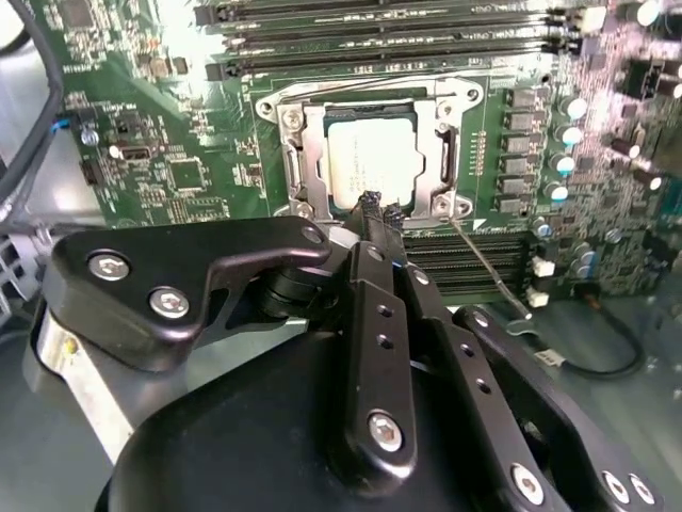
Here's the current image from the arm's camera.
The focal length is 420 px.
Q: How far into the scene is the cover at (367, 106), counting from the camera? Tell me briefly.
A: Approximately 19.0 cm.
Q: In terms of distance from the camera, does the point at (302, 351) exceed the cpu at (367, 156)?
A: No
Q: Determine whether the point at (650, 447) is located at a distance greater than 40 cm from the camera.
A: No
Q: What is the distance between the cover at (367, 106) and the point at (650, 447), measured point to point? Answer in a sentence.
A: That's roughly 18.4 cm.
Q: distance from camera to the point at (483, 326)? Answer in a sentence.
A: I'd say 11.3 cm.
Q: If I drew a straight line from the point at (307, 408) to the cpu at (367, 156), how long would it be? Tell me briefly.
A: Somewhere around 14.7 cm.
